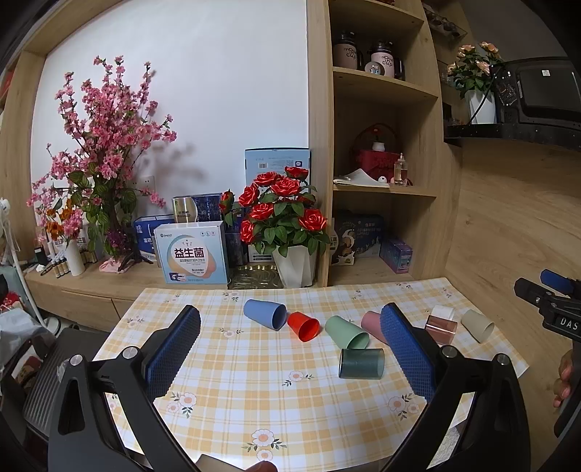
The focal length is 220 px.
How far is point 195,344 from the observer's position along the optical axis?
0.50 meters

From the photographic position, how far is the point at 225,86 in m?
0.82

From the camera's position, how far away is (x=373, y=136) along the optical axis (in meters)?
0.85

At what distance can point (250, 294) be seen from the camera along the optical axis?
2.412 feet

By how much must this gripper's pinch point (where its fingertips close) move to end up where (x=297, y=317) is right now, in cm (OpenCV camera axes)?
(2.0, 16.0, 41.7)

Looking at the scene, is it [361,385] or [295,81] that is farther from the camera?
[295,81]

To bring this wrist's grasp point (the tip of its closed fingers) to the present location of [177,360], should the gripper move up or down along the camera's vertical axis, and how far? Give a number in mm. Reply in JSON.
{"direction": "down", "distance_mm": 18}

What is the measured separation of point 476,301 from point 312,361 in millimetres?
643

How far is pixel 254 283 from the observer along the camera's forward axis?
84.9 centimetres

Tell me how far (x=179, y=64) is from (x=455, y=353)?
130.4 cm

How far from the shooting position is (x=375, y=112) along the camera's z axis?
34.12 inches

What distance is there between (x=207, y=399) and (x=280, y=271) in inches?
20.26

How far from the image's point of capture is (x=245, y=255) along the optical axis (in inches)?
38.89

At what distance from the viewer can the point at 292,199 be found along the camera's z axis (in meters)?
0.63

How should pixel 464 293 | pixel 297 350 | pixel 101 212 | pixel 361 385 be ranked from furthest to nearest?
pixel 101 212, pixel 464 293, pixel 297 350, pixel 361 385

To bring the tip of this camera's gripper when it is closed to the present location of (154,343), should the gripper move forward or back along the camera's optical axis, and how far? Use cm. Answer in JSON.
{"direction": "back", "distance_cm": 5.8}

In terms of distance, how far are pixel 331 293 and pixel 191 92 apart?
107.6 cm

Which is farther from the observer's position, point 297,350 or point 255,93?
point 255,93

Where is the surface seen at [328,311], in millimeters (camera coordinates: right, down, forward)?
(117, 213, 646)

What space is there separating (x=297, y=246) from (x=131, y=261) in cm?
88.7

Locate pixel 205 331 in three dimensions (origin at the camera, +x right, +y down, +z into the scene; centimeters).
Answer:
(-23.1, 24.9, 54.9)

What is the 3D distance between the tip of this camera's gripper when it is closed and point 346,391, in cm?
39.0

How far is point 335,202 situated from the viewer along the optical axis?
40.44 inches

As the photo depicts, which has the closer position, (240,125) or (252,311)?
(252,311)

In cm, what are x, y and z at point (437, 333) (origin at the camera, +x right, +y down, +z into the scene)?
(39.0, 24.4, 45.7)

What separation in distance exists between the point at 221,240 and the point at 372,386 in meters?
0.66

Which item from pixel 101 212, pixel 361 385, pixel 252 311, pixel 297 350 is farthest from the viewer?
pixel 101 212
